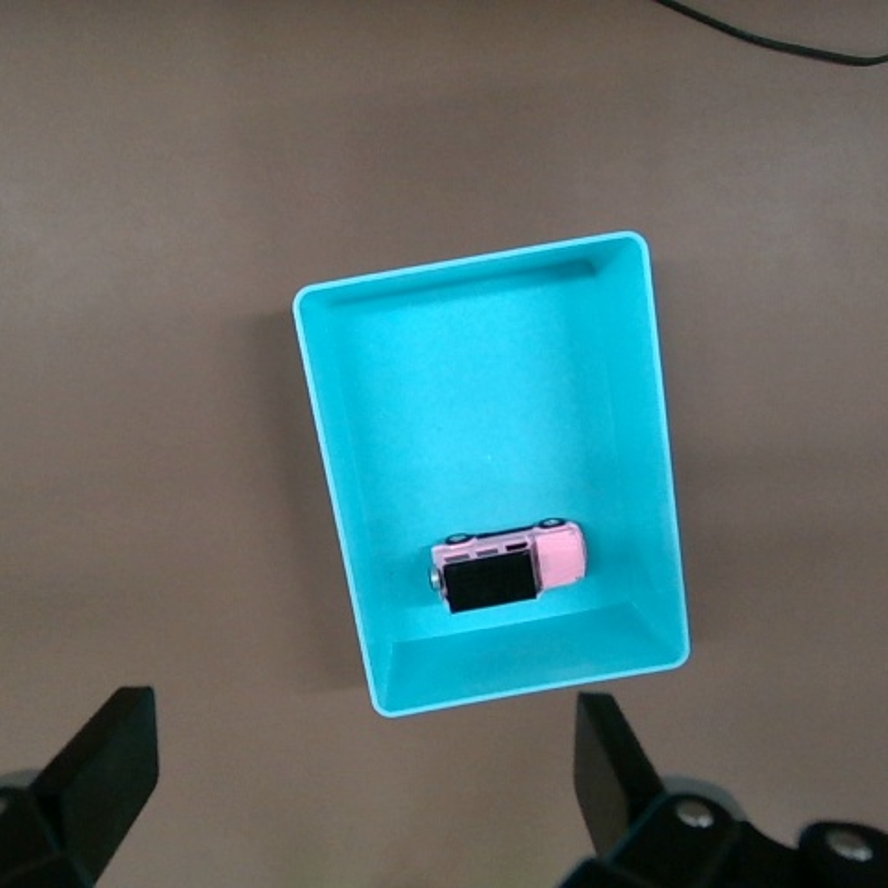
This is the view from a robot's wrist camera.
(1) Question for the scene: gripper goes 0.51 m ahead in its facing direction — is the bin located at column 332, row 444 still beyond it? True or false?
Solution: False
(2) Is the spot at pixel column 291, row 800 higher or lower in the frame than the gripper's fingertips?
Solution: Lower
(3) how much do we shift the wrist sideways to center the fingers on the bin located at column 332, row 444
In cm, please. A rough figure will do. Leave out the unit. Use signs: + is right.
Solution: -5
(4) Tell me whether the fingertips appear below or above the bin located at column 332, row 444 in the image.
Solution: Below
